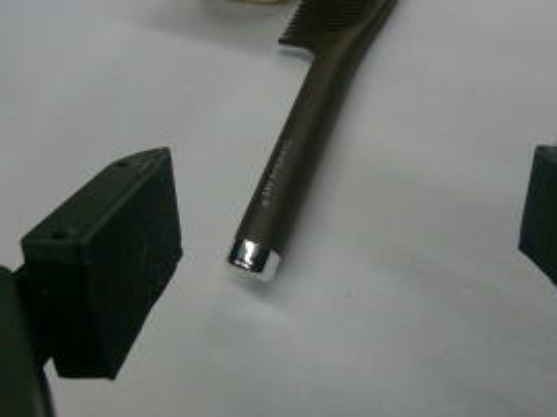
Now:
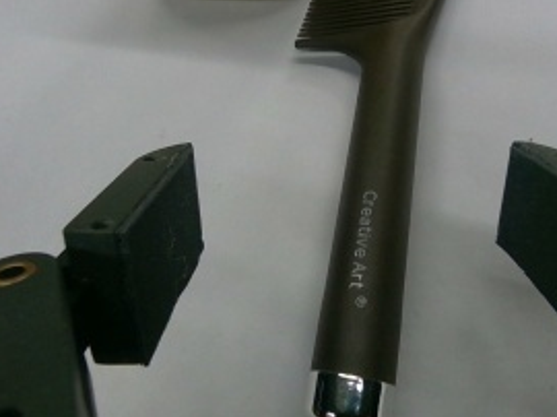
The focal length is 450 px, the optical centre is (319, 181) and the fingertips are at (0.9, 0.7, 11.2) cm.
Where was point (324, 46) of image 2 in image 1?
[297, 44]
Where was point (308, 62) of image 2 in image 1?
[288, 55]
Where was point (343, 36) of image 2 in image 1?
[308, 38]
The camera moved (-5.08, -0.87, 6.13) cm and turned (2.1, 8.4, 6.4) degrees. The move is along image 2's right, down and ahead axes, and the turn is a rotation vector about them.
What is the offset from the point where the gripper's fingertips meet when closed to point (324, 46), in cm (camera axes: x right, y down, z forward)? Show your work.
In image 1: (297, 44)
Lens distortion: small
Corrected for the turn = (297, 44) rotated by (-2.1, -8.4, -6.4) degrees = (216, 66)
Disparity in x = 216 - 324 = -108 px
Pixels from centre = 216 - 319 = -103 px
Depth = (focal length * move right - pixels from centre * move ahead) / disparity = (450 * (-5.08) - (-103) * 6.13) / (-108) = (-2286 - (-631.39)) / (-108) = -1654.61 / (-108) = 15.3 cm
Right of the camera = (x - centre x) * depth / focal length = (324 - 319) * 15.3 / 450 = 0.2 cm
Down from the camera = (y - centre y) * depth / focal length = (46 - 181) * 15.3 / 450 = -4.6 cm
From the fingertips = (right, down, depth) - fingertips = (0.2, -4.6, 15.3) - (0.9, 0.7, 11.2) = (-0.7, -5.3, 4.1) cm
Would closing now pinch that exact spot? no
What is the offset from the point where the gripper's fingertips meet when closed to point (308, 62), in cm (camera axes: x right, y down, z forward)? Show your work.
In image 1: (288, 55)
Lens distortion: small
Corrected for the turn = (288, 55) rotated by (-2.1, -8.4, -6.4) degrees = (208, 78)
Disparity in x = 208 - 308 = -100 px
Pixels from centre = 208 - 319 = -111 px
Depth = (focal length * move right - pixels from centre * move ahead) / disparity = (450 * (-5.08) - (-111) * 6.13) / (-100) = (-2286 - (-680.43)) / (-100) = -1605.57 / (-100) = 16.1 cm
Right of the camera = (x - centre x) * depth / focal length = (308 - 319) * 16.1 / 450 = -0.4 cm
Down from the camera = (y - centre y) * depth / focal length = (62 - 181) * 16.1 / 450 = -4.3 cm
From the fingertips = (right, down, depth) - fingertips = (-0.4, -4.3, 16.1) - (0.9, 0.7, 11.2) = (-1.3, -5.0, 4.9) cm
Would closing now pinch that exact spot? no
